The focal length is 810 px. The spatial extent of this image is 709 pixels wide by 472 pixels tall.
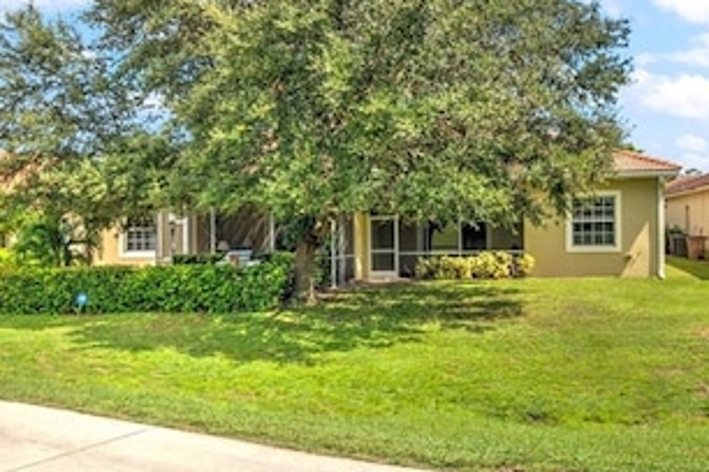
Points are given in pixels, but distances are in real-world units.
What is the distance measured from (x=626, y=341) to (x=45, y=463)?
25.2ft

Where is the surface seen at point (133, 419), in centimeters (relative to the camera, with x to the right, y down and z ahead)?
(-193, 161, 708)

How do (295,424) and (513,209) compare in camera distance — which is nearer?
(295,424)

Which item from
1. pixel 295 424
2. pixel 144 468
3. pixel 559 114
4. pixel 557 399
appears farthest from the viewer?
pixel 559 114

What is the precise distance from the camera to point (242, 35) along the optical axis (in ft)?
39.0

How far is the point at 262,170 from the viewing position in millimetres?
12323

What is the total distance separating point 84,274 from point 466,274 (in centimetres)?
954

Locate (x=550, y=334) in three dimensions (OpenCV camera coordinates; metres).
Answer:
(2.85, 1.43, 11.66)

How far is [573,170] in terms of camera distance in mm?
13835

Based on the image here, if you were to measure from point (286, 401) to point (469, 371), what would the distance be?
243cm

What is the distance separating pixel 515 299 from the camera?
15599 mm

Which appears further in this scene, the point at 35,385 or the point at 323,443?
the point at 35,385

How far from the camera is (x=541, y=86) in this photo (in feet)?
44.9

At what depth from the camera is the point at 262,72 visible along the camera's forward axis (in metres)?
12.0

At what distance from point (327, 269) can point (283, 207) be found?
846 cm

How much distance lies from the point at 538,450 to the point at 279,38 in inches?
311

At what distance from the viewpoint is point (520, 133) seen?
1316 cm

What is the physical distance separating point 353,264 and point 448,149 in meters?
9.87

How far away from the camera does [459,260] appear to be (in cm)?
2083

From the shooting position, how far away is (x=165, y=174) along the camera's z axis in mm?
14066

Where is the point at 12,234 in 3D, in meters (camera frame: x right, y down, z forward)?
(-9.57, -0.03, 22.84)

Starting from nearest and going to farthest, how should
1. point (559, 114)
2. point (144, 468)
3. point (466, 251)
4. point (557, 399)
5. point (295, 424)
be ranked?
point (144, 468) < point (295, 424) < point (557, 399) < point (559, 114) < point (466, 251)
